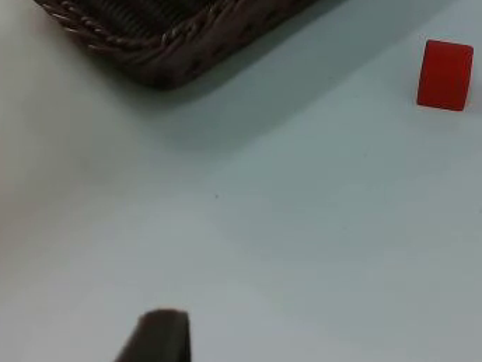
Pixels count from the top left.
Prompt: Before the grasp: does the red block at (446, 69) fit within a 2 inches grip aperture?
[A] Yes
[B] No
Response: A

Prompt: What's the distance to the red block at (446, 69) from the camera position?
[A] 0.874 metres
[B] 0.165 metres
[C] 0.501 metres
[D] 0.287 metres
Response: C

